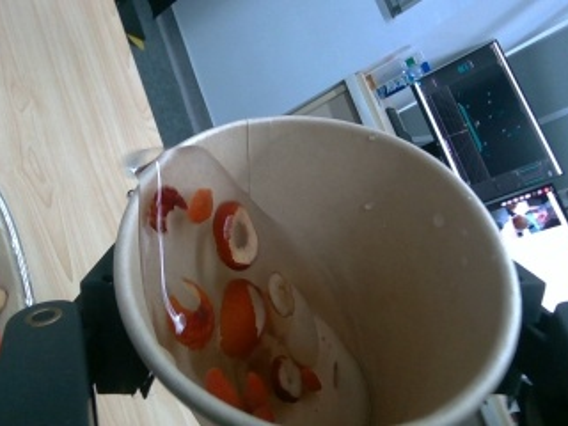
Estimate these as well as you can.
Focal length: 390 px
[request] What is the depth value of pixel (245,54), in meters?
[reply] 1.612
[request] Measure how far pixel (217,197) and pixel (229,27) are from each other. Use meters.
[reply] 1.741
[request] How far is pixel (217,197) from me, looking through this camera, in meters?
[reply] 0.100
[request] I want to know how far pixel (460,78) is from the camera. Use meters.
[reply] 1.675
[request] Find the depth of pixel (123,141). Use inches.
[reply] 18.0
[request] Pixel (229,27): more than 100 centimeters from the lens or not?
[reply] yes
